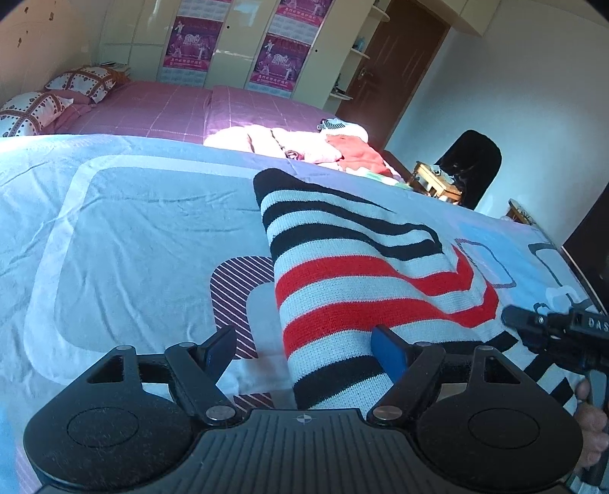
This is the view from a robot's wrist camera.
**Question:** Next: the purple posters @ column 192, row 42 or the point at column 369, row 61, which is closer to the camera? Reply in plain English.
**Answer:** It looks like the purple posters @ column 192, row 42 is nearer.

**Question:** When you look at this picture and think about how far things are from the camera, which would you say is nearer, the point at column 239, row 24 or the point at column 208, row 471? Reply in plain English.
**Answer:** That would be the point at column 208, row 471.

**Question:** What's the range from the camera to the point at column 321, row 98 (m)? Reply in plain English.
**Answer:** 2.34 meters from the camera.

